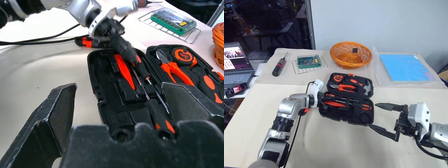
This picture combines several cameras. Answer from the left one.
1. Can you estimate how far the point at (45, 61) is from the round orange-faced tape at (182, 55)? Roughly is fine.
Straight-line distance, the round orange-faced tape at (182, 55) to the point at (45, 61): 13 inches.
2. I'd like to know the distance between the point at (58, 138) and the point at (19, 66). Roughly is fine.
Taking depth into account, the point at (58, 138) and the point at (19, 66) are 11 inches apart.
3. Tell me the distance between the point at (117, 8) and the point at (191, 19). Roughly is fine.
The straight-line distance between the point at (117, 8) and the point at (191, 19) is 15 inches.
4. Checking: how far is the point at (191, 19) from my camera right now? Roughly is fine.
Seen from the camera, the point at (191, 19) lies at a depth of 20 inches.
